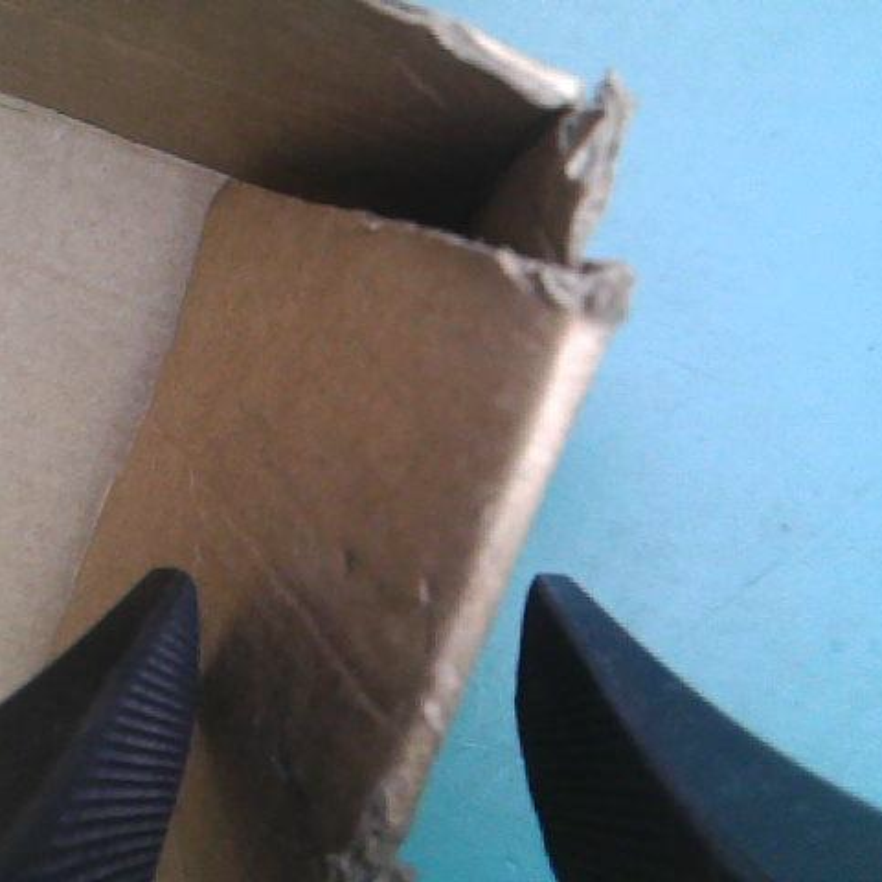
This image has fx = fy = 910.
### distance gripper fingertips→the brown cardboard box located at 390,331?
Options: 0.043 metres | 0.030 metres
0.043 metres

